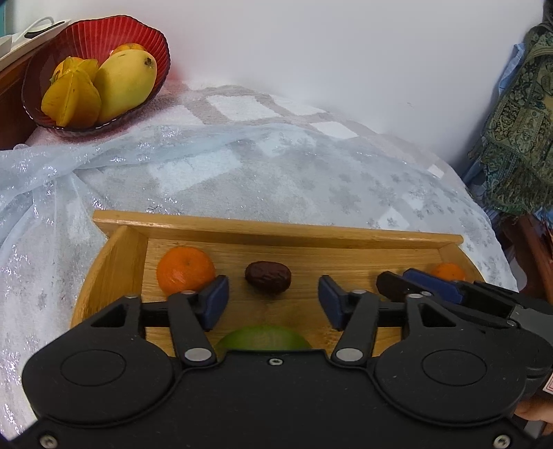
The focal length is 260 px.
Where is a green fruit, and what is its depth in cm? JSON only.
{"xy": [263, 339], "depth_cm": 11.8}
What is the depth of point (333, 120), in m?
0.447
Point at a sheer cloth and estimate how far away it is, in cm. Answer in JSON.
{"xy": [277, 173], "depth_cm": 27.7}
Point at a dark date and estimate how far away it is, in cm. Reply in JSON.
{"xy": [268, 277], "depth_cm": 16.9}
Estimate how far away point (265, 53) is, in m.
0.389
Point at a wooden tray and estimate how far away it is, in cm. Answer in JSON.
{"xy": [277, 230], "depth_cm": 19.5}
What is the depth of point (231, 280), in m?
0.177
